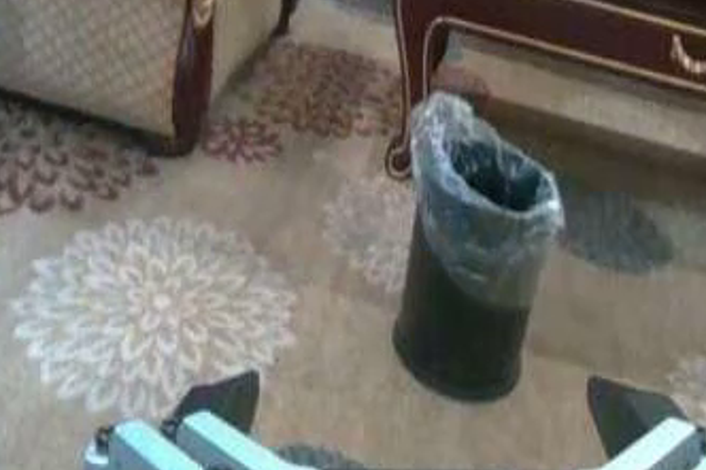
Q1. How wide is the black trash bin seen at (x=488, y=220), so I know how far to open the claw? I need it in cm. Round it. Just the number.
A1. 22

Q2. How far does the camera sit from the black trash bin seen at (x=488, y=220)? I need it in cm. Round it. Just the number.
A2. 104

